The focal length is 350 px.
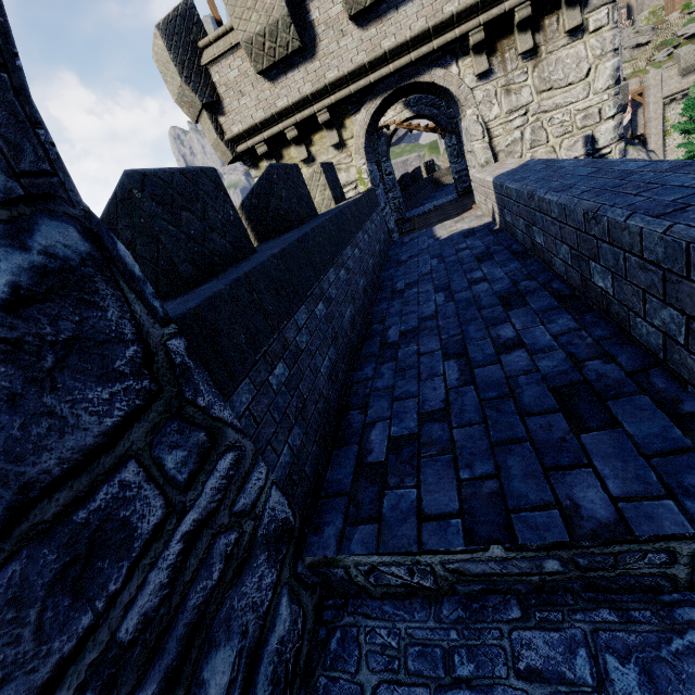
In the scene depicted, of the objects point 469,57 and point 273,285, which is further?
point 469,57

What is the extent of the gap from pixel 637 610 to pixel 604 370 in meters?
1.57

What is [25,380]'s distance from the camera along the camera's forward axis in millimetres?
1142

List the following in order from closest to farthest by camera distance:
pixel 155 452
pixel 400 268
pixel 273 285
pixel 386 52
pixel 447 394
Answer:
1. pixel 155 452
2. pixel 273 285
3. pixel 447 394
4. pixel 400 268
5. pixel 386 52

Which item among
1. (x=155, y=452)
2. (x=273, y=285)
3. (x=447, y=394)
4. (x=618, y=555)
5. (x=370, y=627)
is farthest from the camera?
(x=447, y=394)

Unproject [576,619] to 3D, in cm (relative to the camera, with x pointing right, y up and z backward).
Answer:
(122, -145, -185)

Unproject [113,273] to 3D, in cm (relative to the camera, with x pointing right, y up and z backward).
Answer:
(-104, 33, -154)

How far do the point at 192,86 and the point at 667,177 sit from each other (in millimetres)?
10611

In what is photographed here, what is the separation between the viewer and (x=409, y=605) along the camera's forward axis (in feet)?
7.25

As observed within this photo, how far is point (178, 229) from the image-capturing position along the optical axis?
2979mm

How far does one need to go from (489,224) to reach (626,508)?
300 inches

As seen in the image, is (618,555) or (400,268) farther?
(400,268)

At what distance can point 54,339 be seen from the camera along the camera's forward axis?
125cm

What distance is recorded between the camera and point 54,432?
118 centimetres

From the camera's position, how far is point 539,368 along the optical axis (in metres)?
3.04

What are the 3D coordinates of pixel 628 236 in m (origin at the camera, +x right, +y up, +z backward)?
(2.01, 0.80, -2.49)

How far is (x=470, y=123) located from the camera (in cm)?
905

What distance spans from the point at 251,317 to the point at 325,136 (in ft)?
30.7

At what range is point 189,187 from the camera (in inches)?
128

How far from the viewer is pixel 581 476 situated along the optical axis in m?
2.05

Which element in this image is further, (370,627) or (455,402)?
(455,402)

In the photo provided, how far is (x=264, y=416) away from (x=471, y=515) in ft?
4.77

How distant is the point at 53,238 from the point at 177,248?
1.65m
